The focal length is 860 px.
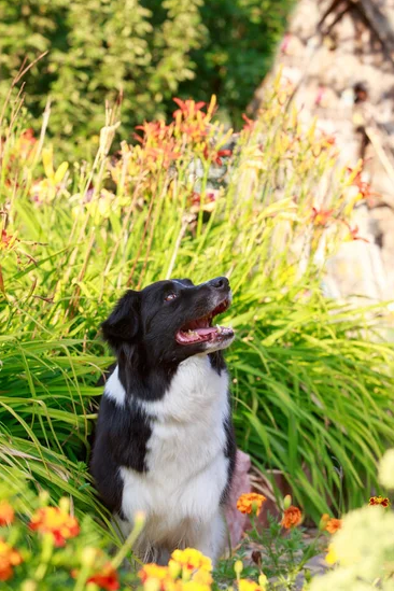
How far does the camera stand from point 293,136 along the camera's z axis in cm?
461

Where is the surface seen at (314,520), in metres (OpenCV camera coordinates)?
(0.55, 1.04, 3.96)

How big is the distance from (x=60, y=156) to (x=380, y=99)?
14.3ft

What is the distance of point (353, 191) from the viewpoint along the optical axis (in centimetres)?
526

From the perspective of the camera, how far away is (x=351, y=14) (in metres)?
7.66

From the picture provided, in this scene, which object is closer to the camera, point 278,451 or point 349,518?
point 349,518

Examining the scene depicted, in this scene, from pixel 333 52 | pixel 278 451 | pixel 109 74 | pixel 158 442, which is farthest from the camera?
pixel 109 74

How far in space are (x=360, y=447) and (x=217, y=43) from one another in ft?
34.6

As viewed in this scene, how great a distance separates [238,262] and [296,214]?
1.27ft

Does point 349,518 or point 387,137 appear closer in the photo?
point 349,518

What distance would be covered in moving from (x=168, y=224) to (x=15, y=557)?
3.07m

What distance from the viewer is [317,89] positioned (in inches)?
295

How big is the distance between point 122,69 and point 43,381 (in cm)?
788

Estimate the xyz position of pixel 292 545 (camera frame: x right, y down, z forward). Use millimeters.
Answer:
(304, 797, 2722)

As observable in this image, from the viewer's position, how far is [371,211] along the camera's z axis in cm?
782

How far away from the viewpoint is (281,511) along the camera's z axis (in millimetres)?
3884

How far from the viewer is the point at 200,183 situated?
4.79 m

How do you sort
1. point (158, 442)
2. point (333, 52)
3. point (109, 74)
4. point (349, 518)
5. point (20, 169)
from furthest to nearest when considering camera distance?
1. point (109, 74)
2. point (333, 52)
3. point (20, 169)
4. point (158, 442)
5. point (349, 518)

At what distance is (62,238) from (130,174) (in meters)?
0.55

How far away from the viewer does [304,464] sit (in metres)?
4.04

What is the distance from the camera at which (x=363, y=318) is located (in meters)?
4.65

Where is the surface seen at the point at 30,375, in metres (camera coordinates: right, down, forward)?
(-0.61, 0.29, 3.11)

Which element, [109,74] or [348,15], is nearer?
[348,15]
